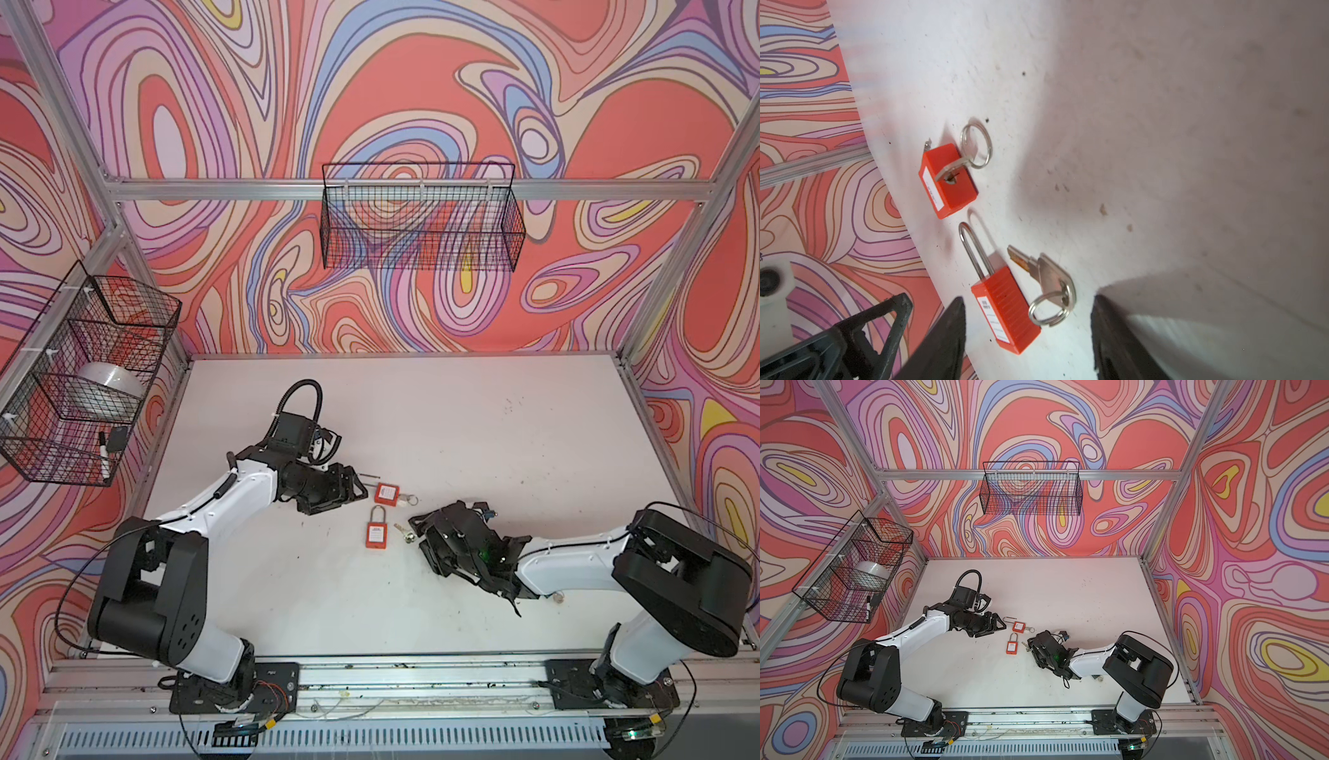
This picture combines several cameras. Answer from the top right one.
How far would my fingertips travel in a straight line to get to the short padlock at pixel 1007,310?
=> 5.8 cm.
